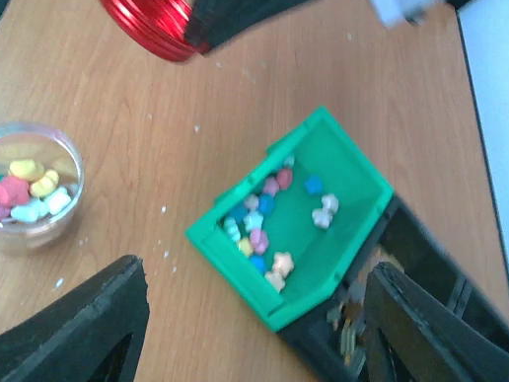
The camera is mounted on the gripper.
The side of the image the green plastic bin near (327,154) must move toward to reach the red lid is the left.
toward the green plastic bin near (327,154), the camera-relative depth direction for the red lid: farther
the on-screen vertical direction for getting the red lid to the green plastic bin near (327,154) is down
